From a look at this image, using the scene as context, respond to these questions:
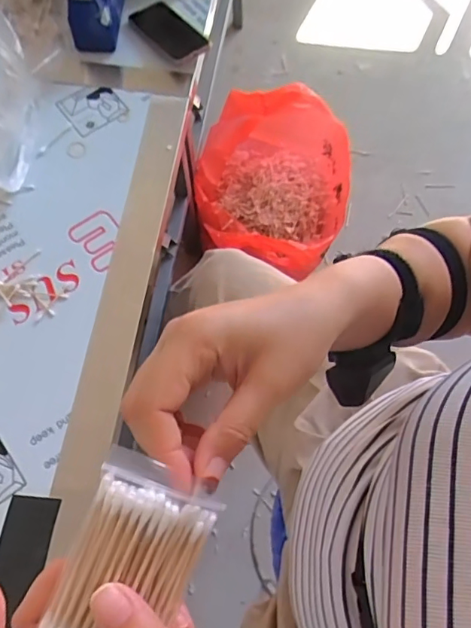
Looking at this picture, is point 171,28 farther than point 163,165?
Yes

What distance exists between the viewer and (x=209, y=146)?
1.13 meters

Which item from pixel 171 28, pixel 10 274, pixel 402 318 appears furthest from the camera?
pixel 171 28

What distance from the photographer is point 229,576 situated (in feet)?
3.27

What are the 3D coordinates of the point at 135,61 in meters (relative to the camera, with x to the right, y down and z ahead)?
(-0.178, -0.448, 0.937)

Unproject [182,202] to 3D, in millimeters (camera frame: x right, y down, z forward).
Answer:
(-112, -235, 1097)

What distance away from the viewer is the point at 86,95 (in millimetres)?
893

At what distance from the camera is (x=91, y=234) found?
78.9 centimetres

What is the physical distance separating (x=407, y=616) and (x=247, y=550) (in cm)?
82.9

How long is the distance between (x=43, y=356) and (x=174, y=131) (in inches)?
16.94

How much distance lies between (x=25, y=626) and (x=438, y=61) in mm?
1945

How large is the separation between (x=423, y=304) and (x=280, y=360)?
154 millimetres

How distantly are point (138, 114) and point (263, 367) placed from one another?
2.469 feet

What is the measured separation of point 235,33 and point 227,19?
0.06m

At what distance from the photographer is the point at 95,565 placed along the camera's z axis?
0.710 feet

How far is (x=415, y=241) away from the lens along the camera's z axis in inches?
14.93

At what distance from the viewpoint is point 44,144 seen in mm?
853

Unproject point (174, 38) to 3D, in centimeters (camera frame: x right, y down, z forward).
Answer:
(-12.4, -55.7, 106.8)

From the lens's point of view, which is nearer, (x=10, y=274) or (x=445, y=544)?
(x=445, y=544)

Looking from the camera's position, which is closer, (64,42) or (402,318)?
(402,318)

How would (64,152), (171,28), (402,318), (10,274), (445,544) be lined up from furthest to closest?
(171,28)
(64,152)
(10,274)
(402,318)
(445,544)

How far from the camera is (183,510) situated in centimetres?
23.1

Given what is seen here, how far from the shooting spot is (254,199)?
1.14m
